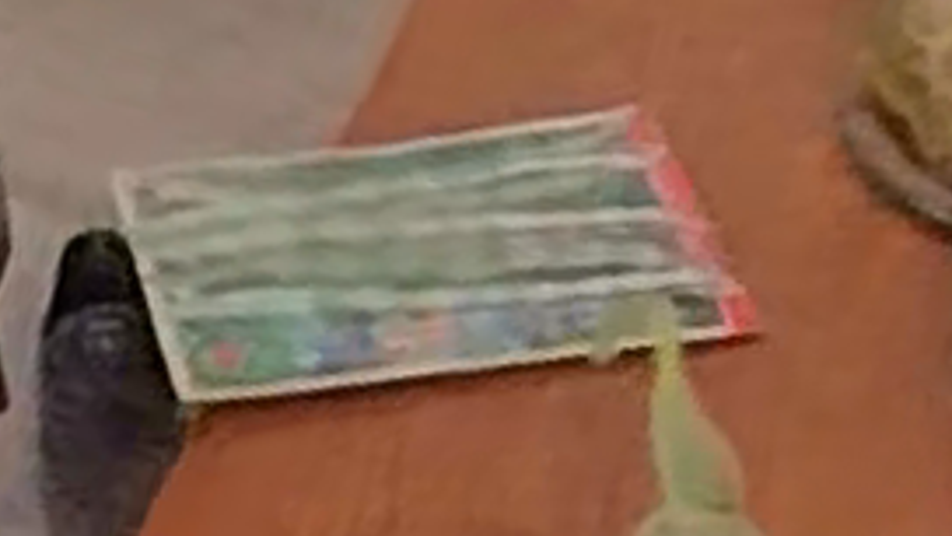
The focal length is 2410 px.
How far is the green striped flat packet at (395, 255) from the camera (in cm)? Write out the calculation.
Edge pixels: (142, 295), (707, 218)
Actual span ≈ 25.9 cm
Span in pixels = √((707 - 142)² + (295 - 218)²) = 570 px
Distance = focal length · actual span / span in pixels = 2410 · 25.9 / 570 = 109.5 cm
